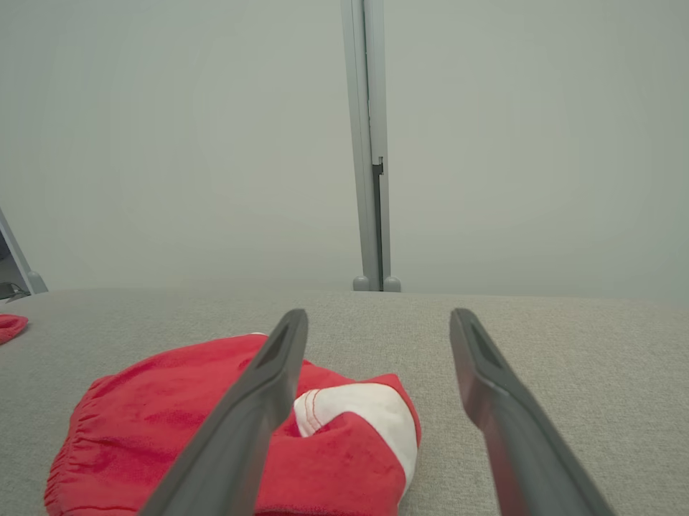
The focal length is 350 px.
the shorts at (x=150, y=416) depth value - 232 mm
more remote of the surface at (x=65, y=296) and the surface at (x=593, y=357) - the surface at (x=65, y=296)
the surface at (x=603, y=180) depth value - 627 mm
